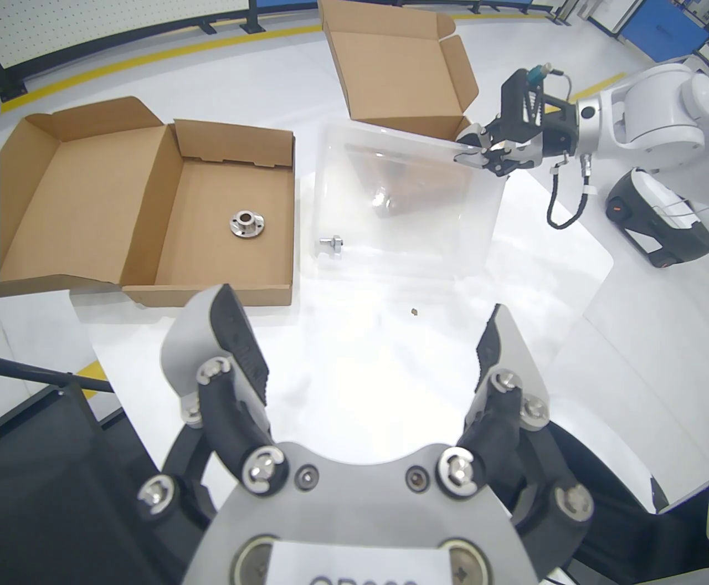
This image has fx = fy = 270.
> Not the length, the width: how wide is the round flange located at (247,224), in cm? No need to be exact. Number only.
6
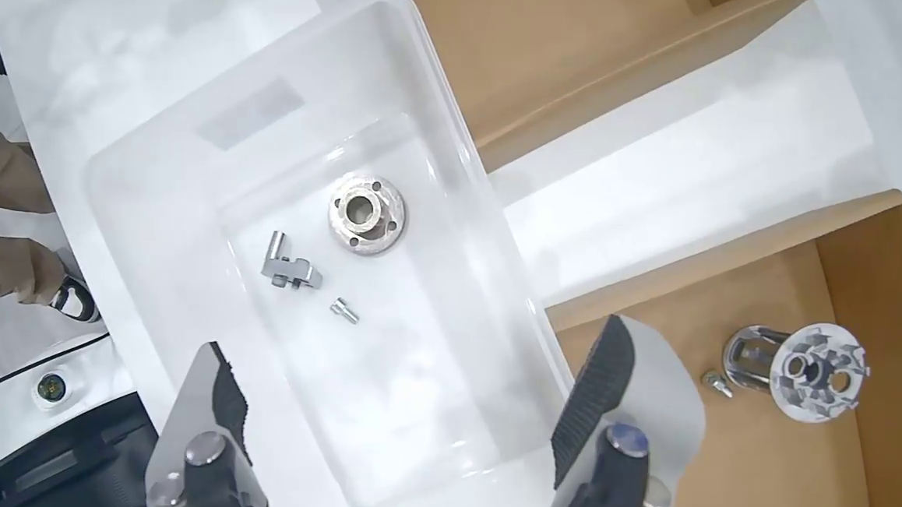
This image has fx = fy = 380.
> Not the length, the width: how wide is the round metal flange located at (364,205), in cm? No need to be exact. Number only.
6
